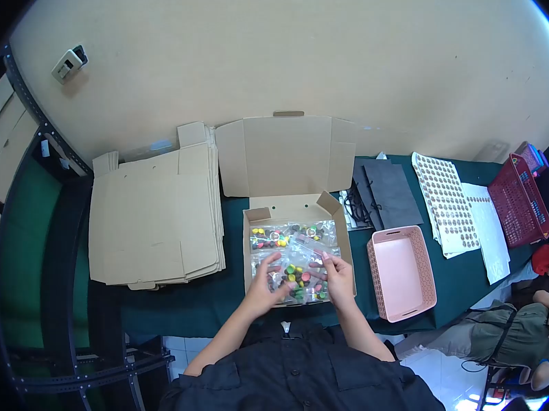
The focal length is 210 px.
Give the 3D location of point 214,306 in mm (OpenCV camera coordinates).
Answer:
(-199, 329, 610)

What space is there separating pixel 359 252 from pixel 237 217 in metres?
0.466

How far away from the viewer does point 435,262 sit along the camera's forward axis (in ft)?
1.966

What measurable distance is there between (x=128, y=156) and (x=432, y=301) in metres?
1.285

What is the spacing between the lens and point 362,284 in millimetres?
647

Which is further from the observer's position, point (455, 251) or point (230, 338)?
point (455, 251)

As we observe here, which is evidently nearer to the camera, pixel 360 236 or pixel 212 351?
pixel 212 351

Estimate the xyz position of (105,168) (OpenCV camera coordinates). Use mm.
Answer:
(-632, -139, 585)

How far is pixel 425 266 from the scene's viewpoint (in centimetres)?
61.2

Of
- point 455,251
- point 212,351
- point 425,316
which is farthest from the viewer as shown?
point 455,251

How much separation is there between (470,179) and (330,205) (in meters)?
1.006

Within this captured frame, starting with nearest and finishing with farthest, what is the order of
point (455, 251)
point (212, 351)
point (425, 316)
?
point (212, 351) < point (425, 316) < point (455, 251)

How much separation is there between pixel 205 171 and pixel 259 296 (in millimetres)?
384

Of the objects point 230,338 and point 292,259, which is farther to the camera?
point 292,259

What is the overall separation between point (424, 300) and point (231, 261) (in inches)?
28.87

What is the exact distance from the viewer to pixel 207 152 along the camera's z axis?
24.64 inches

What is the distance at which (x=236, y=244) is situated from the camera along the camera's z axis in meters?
0.715

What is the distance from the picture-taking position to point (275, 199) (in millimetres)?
804

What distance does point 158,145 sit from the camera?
67.7 cm

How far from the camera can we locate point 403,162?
0.849 meters

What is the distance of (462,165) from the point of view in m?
0.904

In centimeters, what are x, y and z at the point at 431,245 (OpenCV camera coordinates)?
(62.8, 15.8, 65.9)

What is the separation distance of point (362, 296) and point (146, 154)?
3.107 ft
